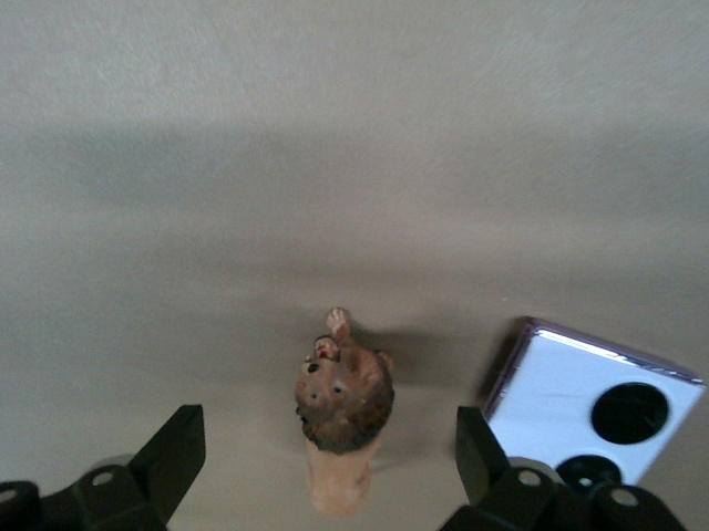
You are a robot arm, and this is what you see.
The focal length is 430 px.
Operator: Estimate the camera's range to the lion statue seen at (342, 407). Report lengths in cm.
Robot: approximately 13.3cm
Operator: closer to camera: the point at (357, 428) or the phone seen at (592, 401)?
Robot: the point at (357, 428)
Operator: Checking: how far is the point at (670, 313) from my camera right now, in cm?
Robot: approximately 17.7cm
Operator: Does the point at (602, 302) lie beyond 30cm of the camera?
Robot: no
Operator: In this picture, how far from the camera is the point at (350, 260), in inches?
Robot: approximately 7.3in
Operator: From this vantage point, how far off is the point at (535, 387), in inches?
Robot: approximately 7.1in
